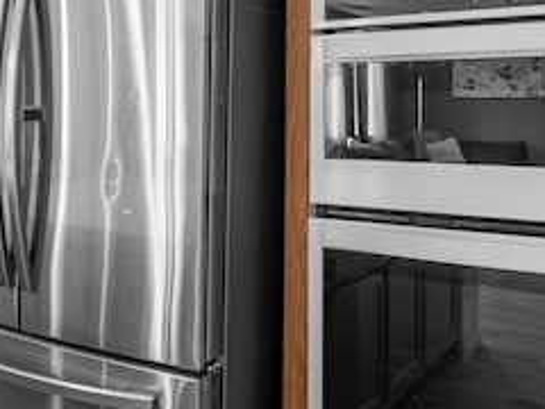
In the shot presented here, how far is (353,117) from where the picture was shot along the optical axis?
1562 millimetres

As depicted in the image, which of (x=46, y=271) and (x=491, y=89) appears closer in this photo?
(x=491, y=89)

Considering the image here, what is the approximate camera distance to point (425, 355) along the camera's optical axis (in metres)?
1.56

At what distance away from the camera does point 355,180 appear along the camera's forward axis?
1.57 m

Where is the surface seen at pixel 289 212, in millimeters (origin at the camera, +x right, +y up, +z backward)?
(30, -13, -1674)

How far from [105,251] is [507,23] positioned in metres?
0.87

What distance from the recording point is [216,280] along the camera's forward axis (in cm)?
161

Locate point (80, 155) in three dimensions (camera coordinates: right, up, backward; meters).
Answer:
(-0.40, 0.10, -1.66)

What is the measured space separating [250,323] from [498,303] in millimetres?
489

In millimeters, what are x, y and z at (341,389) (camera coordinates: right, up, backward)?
(123, -344, -1649)

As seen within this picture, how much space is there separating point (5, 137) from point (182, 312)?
0.55 m

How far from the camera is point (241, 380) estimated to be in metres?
1.70

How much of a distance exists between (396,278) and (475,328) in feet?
0.51

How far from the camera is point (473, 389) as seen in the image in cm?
153

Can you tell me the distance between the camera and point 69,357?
173 cm

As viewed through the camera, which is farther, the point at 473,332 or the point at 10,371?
the point at 10,371

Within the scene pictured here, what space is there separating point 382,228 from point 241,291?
1.04 ft

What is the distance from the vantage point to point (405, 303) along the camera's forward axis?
1.56 metres

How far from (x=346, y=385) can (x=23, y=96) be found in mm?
877

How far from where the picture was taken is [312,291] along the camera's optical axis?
1649 millimetres
